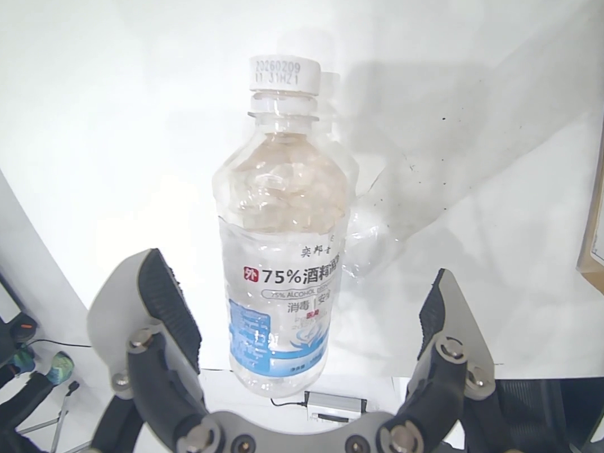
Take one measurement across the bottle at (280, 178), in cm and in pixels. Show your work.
True size ≈ 15.6 cm
Edge pixels: (269, 56), (301, 390)
Apparent size = √((301 - 269)² + (390 - 56)²) = 336 px
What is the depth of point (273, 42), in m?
0.127
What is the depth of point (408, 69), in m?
0.123
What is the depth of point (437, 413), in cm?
6.9
